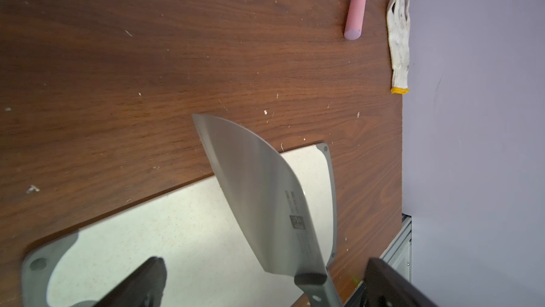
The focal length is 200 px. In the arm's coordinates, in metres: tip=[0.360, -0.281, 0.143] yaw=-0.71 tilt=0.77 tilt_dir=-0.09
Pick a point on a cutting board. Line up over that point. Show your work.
Cutting board: pixel (182, 227)
Where the gripper would land: (183, 195)
Gap right in the image ≈ -0.001 m
Gap up in the image ≈ -0.028 m
Image right, in the arm's axes = (cos(yaw), sin(yaw)) = (cos(-0.71), sin(-0.71)) = (0.758, -0.652)
Image up, in the arm's axes = (-sin(yaw), cos(yaw)) = (0.652, 0.758)
Move = gap right * image right + gap up * image up = -0.001 * (0.758, -0.652) + (-0.028) * (0.652, 0.758) = (-0.019, -0.021) m
Target = tip + move = (0.360, -0.281) + (-0.019, -0.021) = (0.341, -0.302) m
Length of the move = sqrt((-0.019)^2 + (-0.021)^2) = 0.028 m
Lined up to begin with (within 0.02 m)? 0.028 >= 0.02, so no
